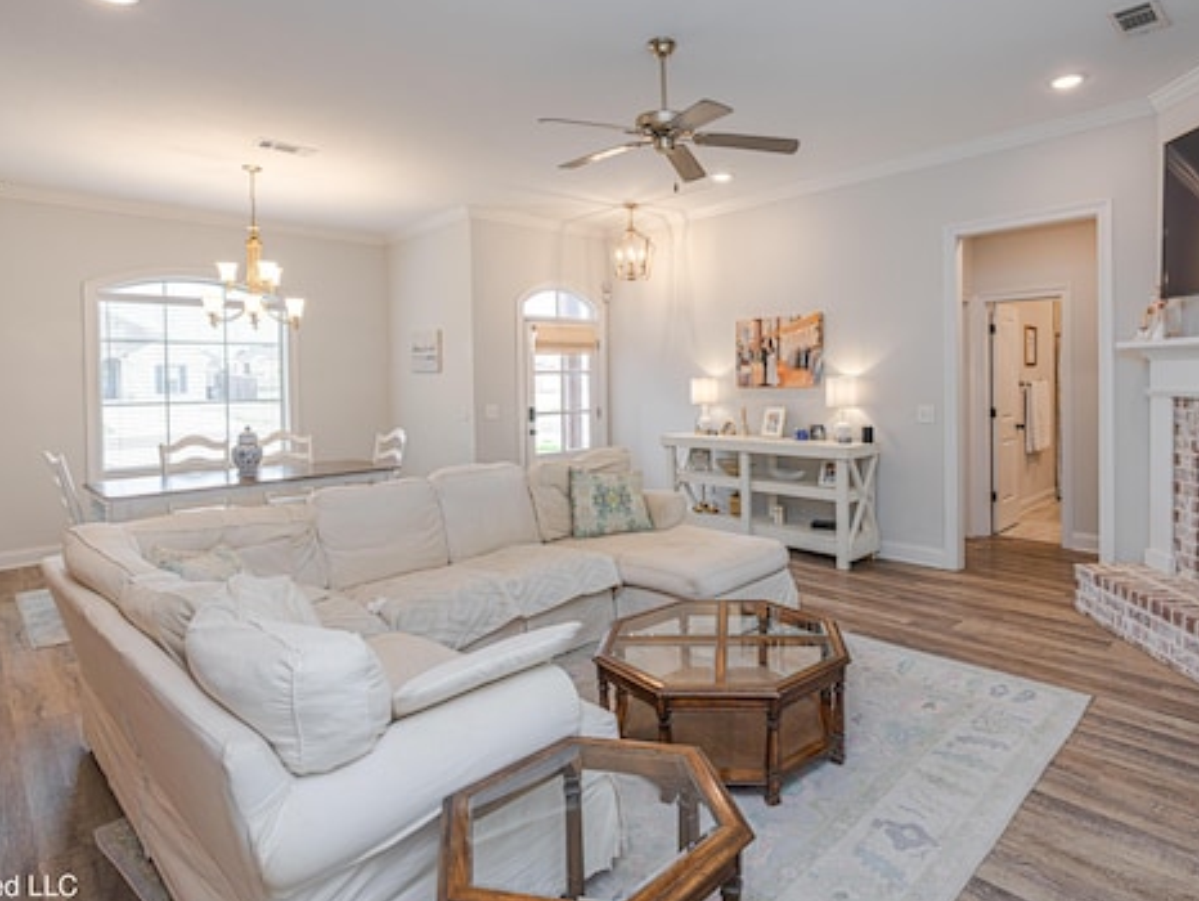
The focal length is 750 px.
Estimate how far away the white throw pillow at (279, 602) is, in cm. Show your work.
Endpoints: (226, 592), (313, 603)
Real size ~ 24.2 cm
Apparent size = sqrt((313 - 226)**2 + (603 - 592)**2) = 88 px
Depth = focal length * real size / apparent size = 750 * 24.2 / 88 = 206.2 cm
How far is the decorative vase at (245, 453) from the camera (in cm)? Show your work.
Endpoints: (247, 426), (247, 480)
Real size ~ 35.1 cm
Apparent size = 480 - 426 = 54 px
Depth = focal length * real size / apparent size = 750 * 35.1 / 54 = 487.5 cm
